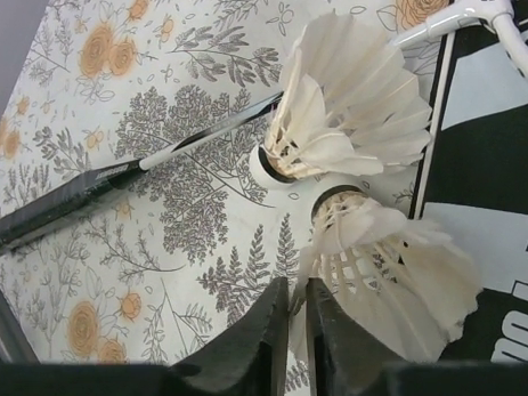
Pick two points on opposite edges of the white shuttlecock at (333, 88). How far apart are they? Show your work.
Real size ≈ 5.9 cm
Edges: (323, 16), (345, 172)
Size in the image = √((345 − 323)² + (172 − 16)²) = 158 px
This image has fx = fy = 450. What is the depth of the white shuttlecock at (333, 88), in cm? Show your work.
Depth = focal length × real size ÷ size in the image = 450 × 5.9 ÷ 158 = 16.8 cm
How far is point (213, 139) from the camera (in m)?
0.268
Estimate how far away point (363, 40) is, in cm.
17.6
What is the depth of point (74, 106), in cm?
36.6
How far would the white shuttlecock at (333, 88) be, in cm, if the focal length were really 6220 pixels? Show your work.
Depth = focal length × real size ÷ size in the image = 6220 × 5.9 ÷ 158 = 232.3 cm
